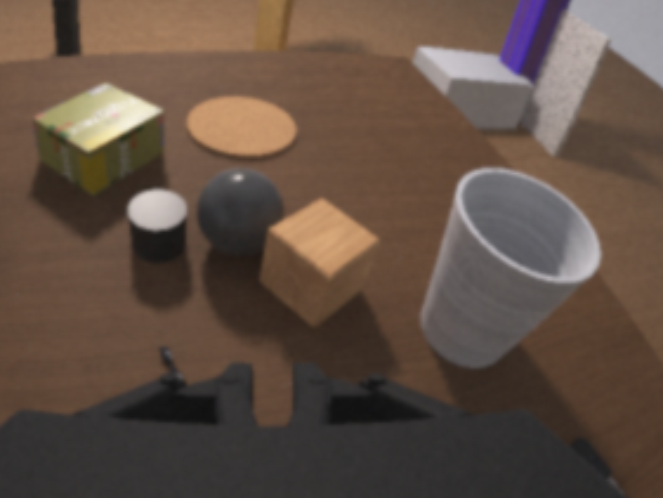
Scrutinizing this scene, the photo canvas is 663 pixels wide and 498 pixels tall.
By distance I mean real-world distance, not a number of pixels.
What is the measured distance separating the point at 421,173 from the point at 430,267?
118 mm

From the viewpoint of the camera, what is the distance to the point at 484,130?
2280mm

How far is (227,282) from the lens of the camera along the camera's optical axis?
31.3 centimetres

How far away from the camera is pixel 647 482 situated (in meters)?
0.262

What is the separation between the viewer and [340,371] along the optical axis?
28.4 centimetres

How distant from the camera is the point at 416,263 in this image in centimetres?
36.2

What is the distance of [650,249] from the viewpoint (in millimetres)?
1900

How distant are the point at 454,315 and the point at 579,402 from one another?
0.119 m

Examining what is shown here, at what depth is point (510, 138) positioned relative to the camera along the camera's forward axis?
7.521ft

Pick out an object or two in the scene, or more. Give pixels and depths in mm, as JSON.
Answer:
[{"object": "cup", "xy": [491, 286], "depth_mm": 246}, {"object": "cylinder", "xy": [156, 225], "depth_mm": 292}, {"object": "coaster", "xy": [241, 128], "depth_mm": 433}, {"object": "block", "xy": [317, 260], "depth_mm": 276}, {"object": "ball", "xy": [239, 211], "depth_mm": 291}, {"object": "box", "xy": [100, 138], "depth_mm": 325}]

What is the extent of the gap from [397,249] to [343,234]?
0.279 feet

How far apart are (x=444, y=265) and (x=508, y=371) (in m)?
0.093

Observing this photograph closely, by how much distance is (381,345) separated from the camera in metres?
0.303

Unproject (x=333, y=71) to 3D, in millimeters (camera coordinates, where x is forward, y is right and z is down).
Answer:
(564, 5, -207)

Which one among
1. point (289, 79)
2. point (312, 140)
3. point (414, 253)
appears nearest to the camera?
point (414, 253)

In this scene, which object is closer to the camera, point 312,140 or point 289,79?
point 312,140

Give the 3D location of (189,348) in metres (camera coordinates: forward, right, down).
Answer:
(0.273, -0.079, 0.057)
